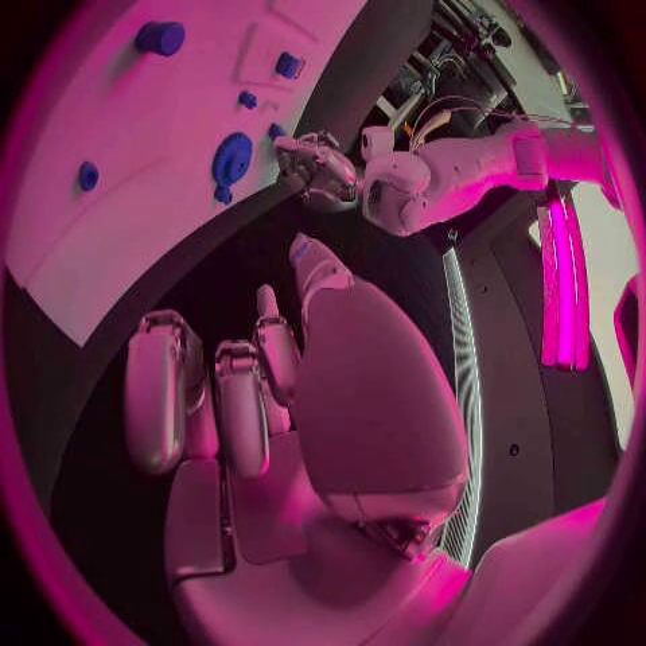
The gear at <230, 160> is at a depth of 6.7 inches.
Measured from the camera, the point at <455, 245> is 72.3 inches away.
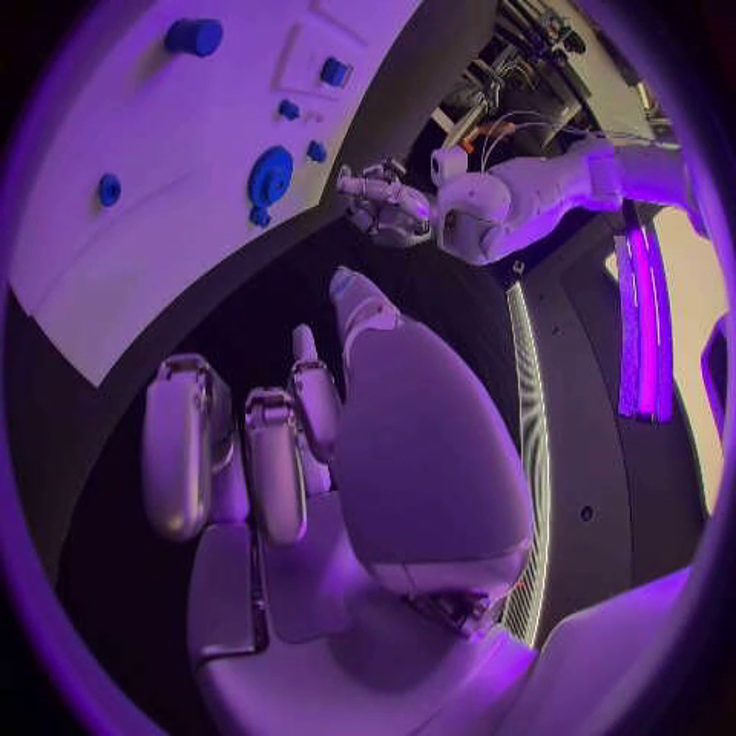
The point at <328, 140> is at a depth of 8.7 inches.
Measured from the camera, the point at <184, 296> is 7.3 inches away.
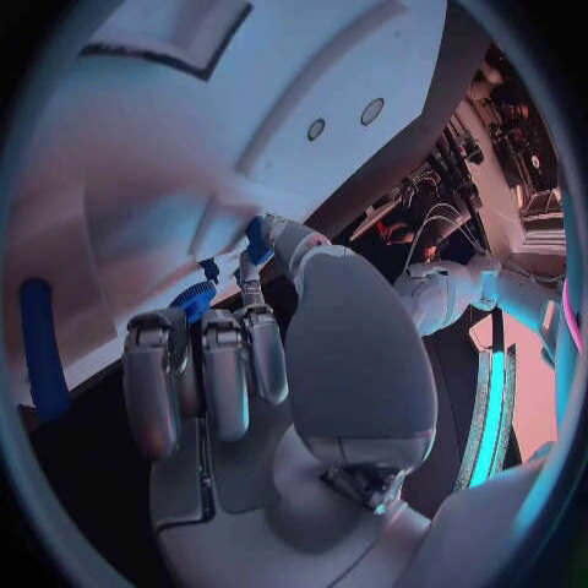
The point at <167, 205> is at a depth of 2.5 inches.
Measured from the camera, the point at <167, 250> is 3.5 inches away.
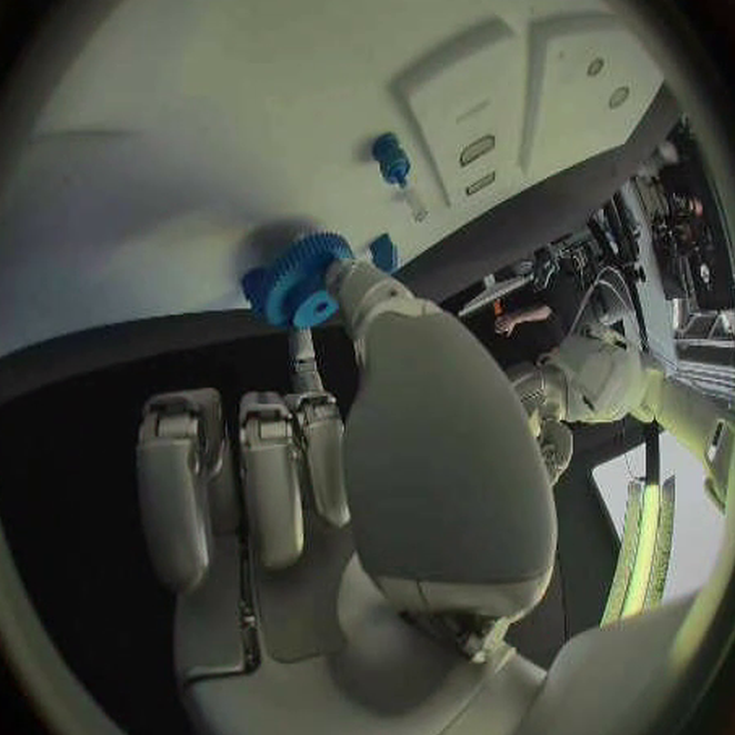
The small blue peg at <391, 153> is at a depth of 3.2 inches.
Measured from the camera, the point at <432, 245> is 8.7 inches away.
